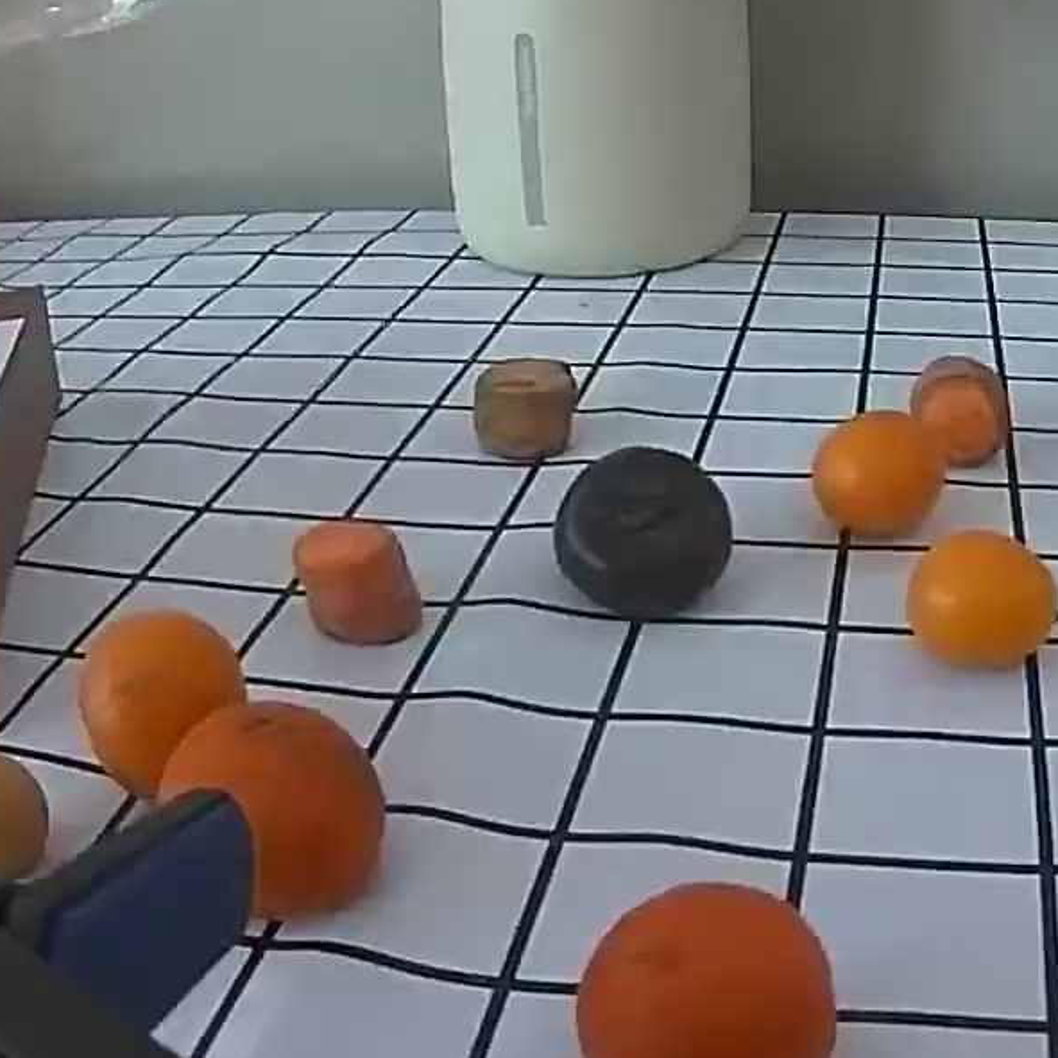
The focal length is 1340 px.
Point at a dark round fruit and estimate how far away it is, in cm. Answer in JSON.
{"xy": [647, 523], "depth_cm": 31.8}
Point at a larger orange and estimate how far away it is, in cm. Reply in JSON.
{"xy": [160, 668], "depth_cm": 24.7}
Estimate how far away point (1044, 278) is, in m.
0.55
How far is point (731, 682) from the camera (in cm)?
29.8
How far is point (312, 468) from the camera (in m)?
0.40
